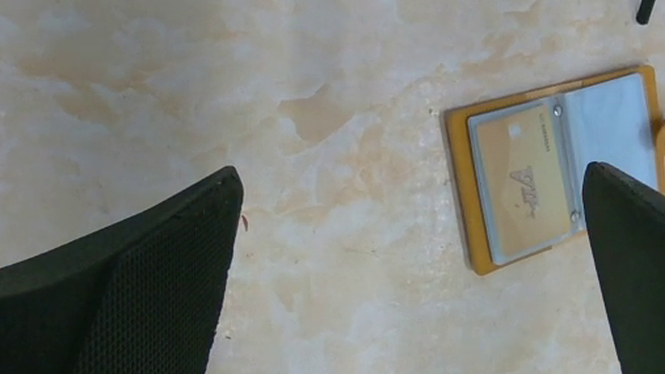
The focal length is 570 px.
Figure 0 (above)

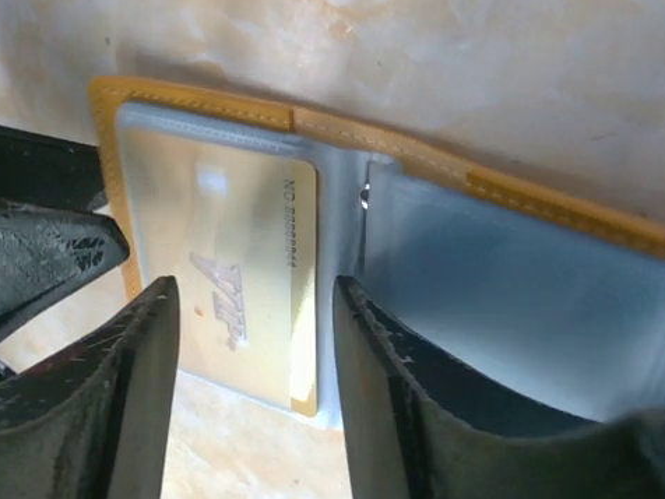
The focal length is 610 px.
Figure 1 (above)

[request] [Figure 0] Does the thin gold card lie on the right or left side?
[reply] Right
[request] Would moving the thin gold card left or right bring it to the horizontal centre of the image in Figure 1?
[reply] Right
